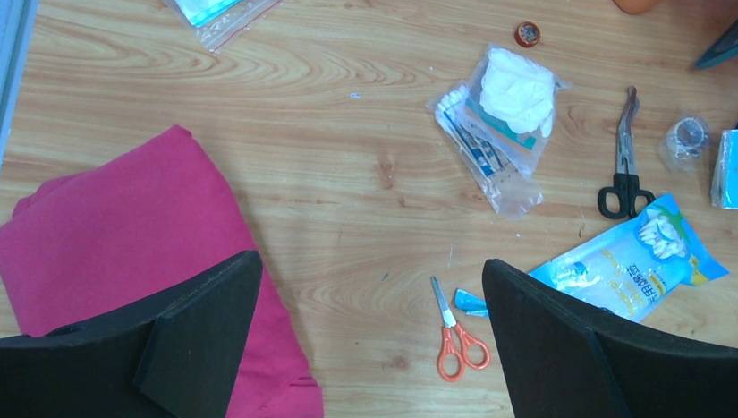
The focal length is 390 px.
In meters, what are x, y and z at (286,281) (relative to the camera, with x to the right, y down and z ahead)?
(-0.071, 0.063, 0.334)

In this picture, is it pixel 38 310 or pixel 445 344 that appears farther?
pixel 445 344

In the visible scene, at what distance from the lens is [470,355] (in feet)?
1.127

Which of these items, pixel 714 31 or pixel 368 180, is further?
pixel 714 31

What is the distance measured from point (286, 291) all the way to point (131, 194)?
5.53 inches

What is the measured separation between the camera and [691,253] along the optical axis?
1.207ft

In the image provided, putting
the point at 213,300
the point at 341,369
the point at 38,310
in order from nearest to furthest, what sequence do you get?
the point at 213,300 < the point at 38,310 < the point at 341,369

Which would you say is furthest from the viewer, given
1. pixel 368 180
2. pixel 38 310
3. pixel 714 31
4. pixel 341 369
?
pixel 714 31

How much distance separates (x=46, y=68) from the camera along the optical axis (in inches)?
13.24

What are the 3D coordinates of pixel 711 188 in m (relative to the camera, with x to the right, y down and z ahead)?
(0.361, -0.022, 0.400)

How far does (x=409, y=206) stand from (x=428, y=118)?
0.292 feet

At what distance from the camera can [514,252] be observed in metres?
0.365

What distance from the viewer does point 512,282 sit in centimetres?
11.6

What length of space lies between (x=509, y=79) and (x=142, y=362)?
0.391 metres

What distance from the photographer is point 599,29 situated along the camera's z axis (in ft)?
1.371

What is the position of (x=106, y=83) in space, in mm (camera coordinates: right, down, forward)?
(-232, -111, 341)

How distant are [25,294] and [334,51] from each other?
31.2 cm

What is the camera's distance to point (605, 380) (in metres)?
0.069

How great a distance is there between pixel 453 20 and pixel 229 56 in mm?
225

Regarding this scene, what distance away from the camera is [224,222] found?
0.286 metres

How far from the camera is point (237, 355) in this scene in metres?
0.126

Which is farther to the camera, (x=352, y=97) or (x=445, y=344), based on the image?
(x=352, y=97)

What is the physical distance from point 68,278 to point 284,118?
0.206 meters
